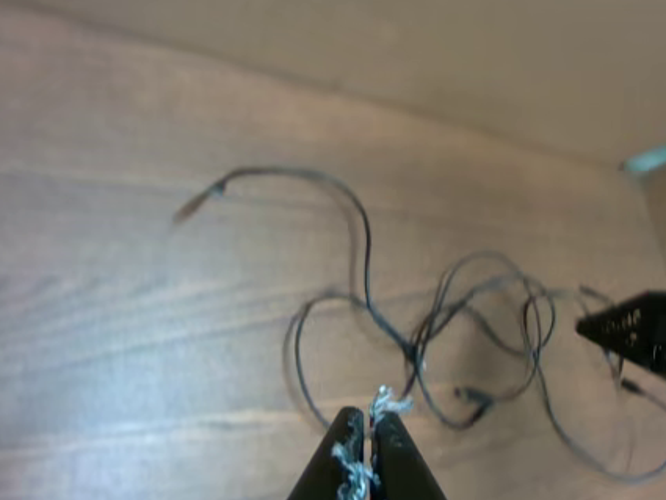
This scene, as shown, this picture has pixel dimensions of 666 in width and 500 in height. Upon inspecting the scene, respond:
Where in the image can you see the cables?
(414, 351)

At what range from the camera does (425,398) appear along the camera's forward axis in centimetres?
56.6

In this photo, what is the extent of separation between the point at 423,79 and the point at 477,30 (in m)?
0.10

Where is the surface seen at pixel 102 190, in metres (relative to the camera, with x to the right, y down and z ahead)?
(-0.202, -0.052, 0.464)

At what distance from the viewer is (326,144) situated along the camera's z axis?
0.61m

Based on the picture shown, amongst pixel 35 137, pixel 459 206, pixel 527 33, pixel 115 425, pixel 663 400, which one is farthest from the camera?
pixel 663 400

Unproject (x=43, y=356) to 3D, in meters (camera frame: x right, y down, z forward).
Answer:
(-0.218, 0.081, 0.400)

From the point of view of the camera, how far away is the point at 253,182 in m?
0.55

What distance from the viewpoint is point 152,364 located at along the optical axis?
43.7 cm

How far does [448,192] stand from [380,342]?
254mm

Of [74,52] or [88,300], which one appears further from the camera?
[74,52]

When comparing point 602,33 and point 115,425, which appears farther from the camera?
point 602,33

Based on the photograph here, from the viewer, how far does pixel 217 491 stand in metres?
0.43

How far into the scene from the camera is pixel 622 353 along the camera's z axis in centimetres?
41.8

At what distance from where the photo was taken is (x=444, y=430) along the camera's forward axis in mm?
565

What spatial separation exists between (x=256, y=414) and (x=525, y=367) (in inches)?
15.15

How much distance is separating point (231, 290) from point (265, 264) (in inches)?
1.85

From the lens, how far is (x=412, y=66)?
626 millimetres
